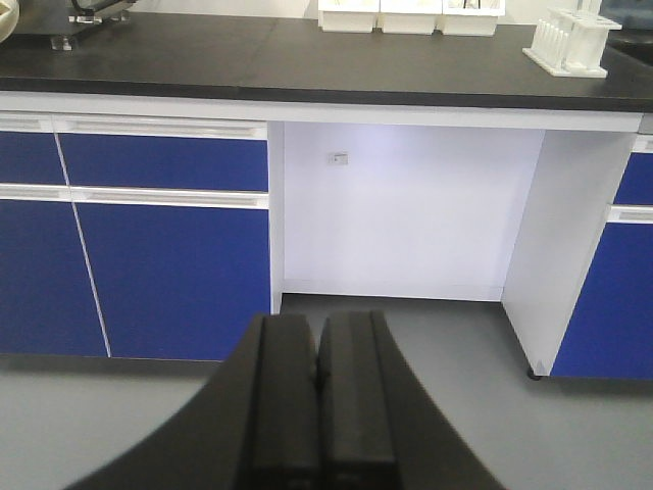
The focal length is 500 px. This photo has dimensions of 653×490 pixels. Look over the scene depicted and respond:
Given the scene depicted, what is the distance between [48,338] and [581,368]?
1233 millimetres

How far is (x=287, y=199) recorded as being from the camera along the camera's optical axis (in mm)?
1360

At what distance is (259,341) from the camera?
0.331ft

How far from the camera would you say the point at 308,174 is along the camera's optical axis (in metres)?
1.323

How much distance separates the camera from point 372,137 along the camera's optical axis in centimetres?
126.8

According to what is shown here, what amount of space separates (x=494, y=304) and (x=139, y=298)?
0.971 m

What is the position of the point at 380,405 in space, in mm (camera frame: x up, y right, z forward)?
(-30, 10, 82)

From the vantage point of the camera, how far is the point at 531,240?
1.280 m

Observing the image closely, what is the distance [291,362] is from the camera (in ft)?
0.319

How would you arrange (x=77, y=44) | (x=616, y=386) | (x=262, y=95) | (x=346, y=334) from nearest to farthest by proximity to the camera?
(x=346, y=334) < (x=262, y=95) < (x=77, y=44) < (x=616, y=386)

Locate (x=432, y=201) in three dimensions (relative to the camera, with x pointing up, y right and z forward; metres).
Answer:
(0.054, 0.306, 1.348)

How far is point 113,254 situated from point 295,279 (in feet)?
1.867

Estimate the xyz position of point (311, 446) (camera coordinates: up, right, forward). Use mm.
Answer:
(-34, -1, 76)

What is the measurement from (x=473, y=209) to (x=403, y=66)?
0.502 meters

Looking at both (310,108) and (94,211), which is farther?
(94,211)

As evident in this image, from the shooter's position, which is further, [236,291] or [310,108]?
[236,291]

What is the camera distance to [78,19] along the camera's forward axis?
1.043 meters

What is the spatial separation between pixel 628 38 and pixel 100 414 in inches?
65.47

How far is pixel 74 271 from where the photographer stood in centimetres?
108.8

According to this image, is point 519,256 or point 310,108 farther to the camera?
point 519,256

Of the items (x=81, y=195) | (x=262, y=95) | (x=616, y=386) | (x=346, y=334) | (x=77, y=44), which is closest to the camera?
(x=346, y=334)

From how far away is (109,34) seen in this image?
1200mm

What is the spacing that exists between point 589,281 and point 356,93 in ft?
2.053
